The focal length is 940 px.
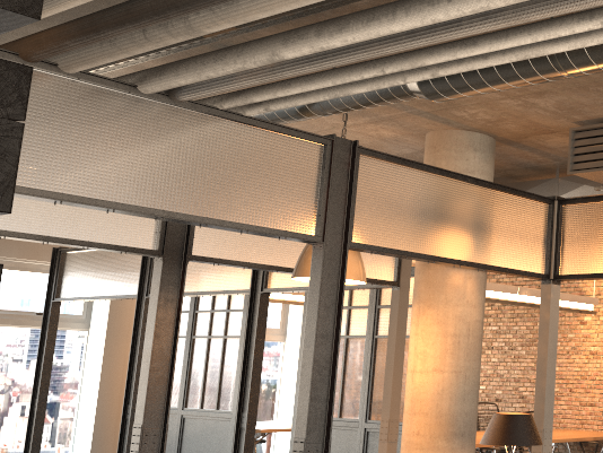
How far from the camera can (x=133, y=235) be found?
6992 millimetres

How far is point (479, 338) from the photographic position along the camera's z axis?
21.7ft

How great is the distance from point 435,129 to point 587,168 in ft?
3.75

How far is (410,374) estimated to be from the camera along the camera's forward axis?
664cm

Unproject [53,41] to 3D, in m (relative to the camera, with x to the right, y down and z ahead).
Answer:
(-0.94, -0.77, 4.64)

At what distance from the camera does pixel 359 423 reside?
9.95m

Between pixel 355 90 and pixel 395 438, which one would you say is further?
pixel 395 438

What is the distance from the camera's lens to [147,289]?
11315mm

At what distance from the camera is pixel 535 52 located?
3836 mm

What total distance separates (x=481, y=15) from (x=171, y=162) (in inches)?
85.3

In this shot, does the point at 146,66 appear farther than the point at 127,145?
Yes

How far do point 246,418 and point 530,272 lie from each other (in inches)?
147

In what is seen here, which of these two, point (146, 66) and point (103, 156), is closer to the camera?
point (103, 156)

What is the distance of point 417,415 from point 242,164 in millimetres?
2133

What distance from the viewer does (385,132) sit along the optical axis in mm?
7059

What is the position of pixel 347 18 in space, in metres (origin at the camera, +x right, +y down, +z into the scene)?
(0.17, -0.82, 3.94)

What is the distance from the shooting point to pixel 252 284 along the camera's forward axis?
32.3ft

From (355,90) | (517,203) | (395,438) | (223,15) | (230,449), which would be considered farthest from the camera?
(230,449)

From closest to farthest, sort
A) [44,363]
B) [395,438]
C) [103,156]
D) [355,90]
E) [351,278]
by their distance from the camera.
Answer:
[355,90] < [103,156] < [351,278] < [395,438] < [44,363]

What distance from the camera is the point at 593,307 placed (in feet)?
40.0

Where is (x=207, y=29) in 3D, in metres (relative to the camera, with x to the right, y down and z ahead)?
(-0.34, -0.76, 4.11)

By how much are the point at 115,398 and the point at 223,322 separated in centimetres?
221

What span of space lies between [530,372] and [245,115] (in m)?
8.66
